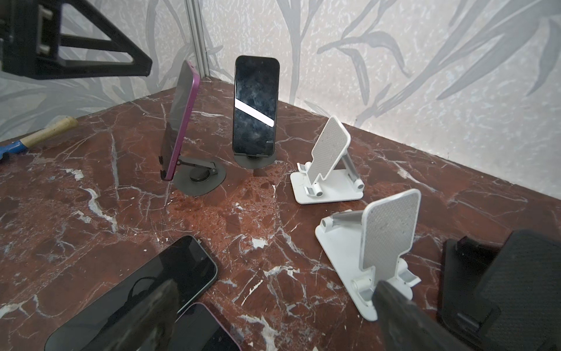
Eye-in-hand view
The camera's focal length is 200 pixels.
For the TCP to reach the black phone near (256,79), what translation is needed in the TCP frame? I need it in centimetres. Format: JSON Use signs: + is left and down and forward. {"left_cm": 3.2, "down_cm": -7.6, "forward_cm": 28.6}
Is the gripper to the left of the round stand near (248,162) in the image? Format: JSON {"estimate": false}
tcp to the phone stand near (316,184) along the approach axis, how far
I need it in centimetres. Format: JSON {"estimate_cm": 19.7}
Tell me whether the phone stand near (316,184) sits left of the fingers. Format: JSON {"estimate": false}
